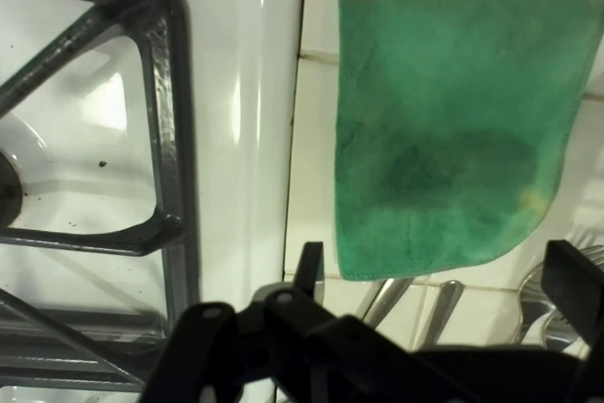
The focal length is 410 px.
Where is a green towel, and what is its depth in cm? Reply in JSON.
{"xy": [465, 70], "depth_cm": 17.0}
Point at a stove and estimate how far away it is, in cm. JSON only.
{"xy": [146, 90], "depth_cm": 17.7}
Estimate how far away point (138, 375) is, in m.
0.231
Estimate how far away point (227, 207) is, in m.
0.202
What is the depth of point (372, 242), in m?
0.203
